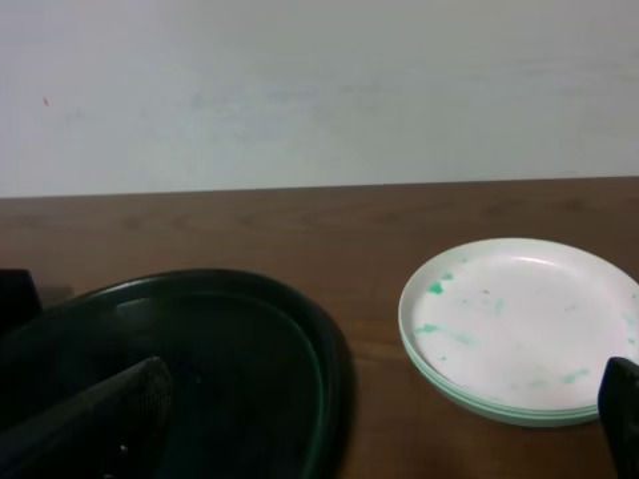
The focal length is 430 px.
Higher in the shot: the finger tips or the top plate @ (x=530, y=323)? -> the top plate @ (x=530, y=323)
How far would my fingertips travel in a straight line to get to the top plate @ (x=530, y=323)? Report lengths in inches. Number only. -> 10.4
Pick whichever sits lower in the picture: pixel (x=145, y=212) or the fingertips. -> the fingertips
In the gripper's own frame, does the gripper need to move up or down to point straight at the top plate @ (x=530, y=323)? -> down
